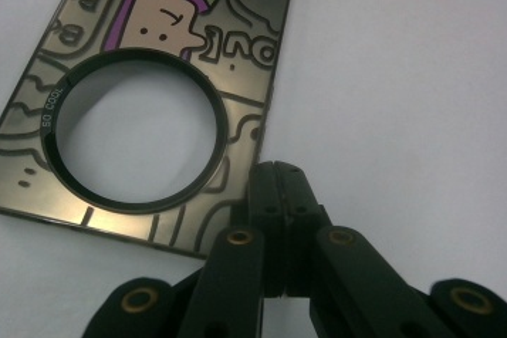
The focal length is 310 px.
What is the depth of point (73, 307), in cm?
9.2
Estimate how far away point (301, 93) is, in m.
0.13
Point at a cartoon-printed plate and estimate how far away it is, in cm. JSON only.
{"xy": [212, 37], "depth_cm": 10.1}
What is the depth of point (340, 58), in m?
0.14
